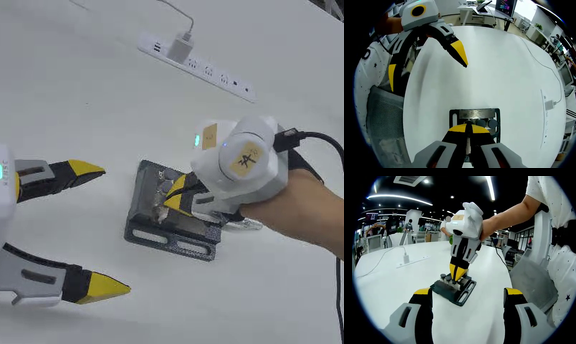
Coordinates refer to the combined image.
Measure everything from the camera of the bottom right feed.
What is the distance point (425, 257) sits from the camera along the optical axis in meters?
0.507

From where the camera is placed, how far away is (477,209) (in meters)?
0.120

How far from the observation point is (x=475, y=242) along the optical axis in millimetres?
183

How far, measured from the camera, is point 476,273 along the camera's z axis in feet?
1.365

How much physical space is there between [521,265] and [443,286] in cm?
46.0

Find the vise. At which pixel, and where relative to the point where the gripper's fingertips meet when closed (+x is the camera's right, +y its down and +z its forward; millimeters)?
(454,291), offset (-40, 38, 82)

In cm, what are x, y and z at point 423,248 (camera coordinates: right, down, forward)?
(-48.8, -10.1, 72.2)

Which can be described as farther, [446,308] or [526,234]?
[526,234]

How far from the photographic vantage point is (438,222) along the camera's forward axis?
5688 mm

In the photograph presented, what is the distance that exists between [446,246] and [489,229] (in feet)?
3.024

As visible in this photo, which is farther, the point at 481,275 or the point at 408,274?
the point at 481,275

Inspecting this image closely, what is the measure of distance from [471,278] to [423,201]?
4.641 meters

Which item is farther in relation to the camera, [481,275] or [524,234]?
[524,234]

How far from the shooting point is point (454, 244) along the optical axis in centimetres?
20.7

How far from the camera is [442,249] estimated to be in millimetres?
795

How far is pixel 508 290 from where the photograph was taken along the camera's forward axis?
0.309ft

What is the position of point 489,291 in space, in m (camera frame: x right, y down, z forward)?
(0.094, 0.142, 0.275)

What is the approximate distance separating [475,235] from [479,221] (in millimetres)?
33
